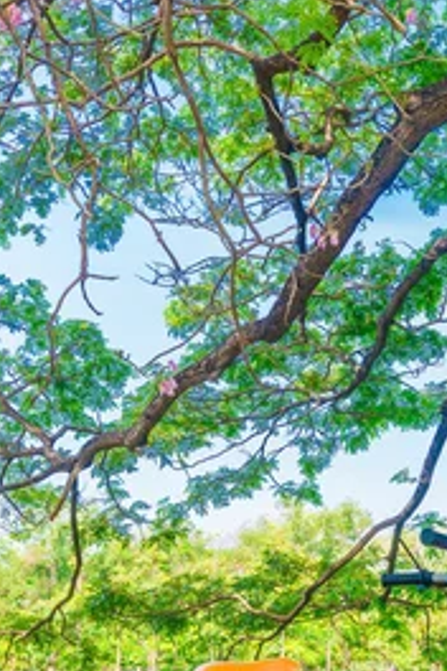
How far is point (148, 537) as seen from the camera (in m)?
6.85

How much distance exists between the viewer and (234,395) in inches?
243

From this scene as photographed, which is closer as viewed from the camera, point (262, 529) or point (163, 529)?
point (163, 529)

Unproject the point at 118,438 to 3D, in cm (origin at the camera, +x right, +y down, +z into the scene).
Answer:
(-55, 54, 572)

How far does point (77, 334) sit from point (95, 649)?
2.50m

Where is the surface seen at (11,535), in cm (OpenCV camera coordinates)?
(-99, 94, 514)

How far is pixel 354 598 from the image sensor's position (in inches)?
240

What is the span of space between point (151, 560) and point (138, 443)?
350cm

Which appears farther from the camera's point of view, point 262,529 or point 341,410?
point 262,529

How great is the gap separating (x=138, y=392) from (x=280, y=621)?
86.3 inches

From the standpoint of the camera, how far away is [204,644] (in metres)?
6.75

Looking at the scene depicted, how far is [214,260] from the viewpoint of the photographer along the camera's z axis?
4.36 m

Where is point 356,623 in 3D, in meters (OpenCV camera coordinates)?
(0.83, 1.79, 6.63)

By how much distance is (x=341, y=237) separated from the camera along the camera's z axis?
5.00 metres

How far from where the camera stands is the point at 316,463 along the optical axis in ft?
23.4

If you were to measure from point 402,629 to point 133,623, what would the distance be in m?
1.72

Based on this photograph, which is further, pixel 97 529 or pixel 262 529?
pixel 262 529

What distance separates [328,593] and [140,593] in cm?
127

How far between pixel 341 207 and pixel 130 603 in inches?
117

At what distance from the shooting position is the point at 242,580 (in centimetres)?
668

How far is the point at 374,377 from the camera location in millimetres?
6535
